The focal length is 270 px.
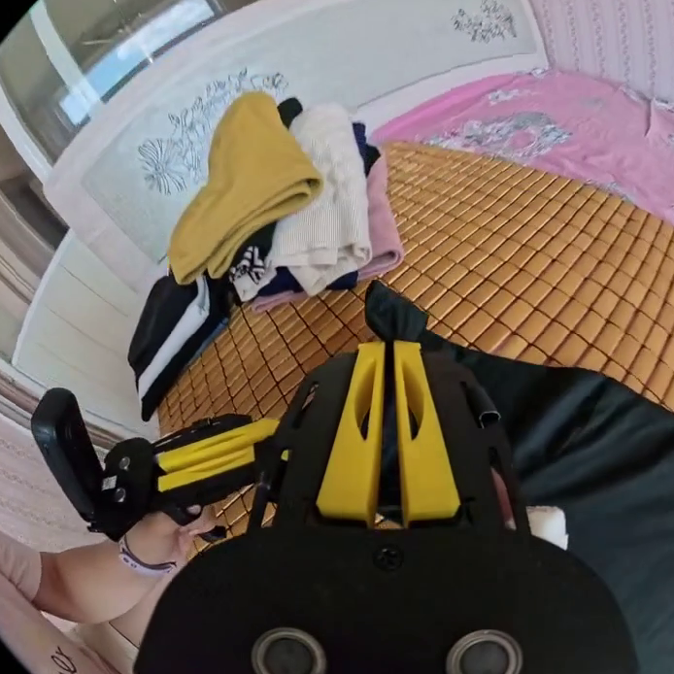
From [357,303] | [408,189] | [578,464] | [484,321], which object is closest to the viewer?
[578,464]

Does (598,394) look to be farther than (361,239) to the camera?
No

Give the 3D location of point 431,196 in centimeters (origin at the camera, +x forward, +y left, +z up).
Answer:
(38.0, -14.1, 22.2)

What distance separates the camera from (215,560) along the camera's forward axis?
0.044 m

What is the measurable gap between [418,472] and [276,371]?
293 mm

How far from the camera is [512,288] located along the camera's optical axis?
240mm

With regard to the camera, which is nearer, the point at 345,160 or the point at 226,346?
the point at 345,160

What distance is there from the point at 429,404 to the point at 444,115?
0.794 meters

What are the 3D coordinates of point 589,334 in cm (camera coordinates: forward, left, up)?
(17.8, -22.5, 0.4)

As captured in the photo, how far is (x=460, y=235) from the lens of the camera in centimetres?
31.0

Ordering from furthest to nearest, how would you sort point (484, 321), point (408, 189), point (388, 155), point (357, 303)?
point (388, 155) → point (408, 189) → point (357, 303) → point (484, 321)

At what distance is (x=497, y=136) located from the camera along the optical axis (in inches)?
16.16

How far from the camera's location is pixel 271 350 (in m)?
0.364

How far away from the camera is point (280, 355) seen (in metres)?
0.350

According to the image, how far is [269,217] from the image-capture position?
0.278 m

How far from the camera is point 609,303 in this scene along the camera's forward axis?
17.7 centimetres

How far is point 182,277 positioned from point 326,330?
0.204 m

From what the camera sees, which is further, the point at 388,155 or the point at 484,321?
the point at 388,155

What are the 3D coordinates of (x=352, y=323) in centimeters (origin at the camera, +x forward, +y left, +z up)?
(31.9, -1.7, 1.5)

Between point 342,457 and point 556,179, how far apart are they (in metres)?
0.472

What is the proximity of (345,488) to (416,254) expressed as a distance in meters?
0.316

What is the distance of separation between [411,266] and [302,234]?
0.136 m

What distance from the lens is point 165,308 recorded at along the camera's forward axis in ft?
1.453
